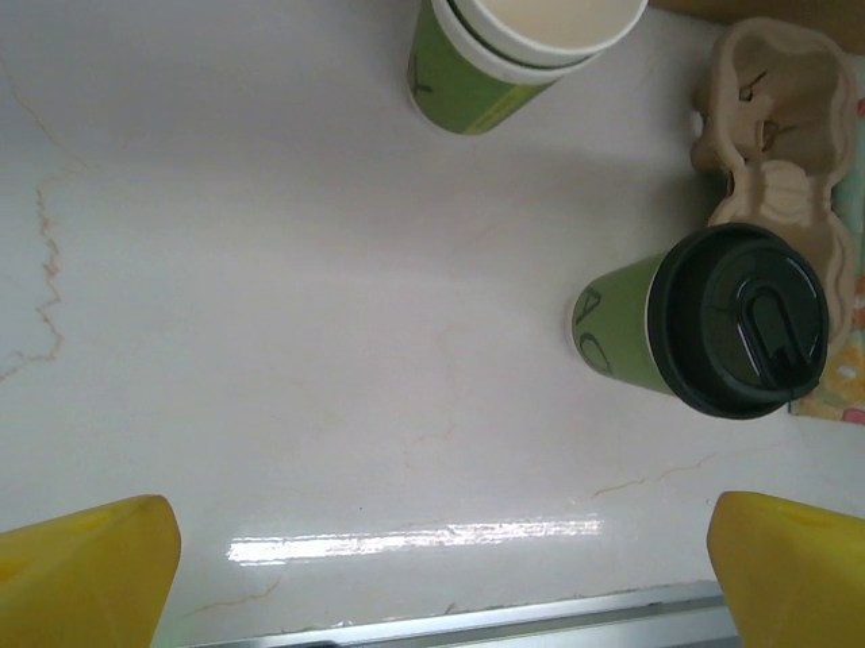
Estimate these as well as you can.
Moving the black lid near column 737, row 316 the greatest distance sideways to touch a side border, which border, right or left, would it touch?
left
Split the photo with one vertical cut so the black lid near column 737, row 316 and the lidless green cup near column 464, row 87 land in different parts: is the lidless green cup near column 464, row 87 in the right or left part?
left
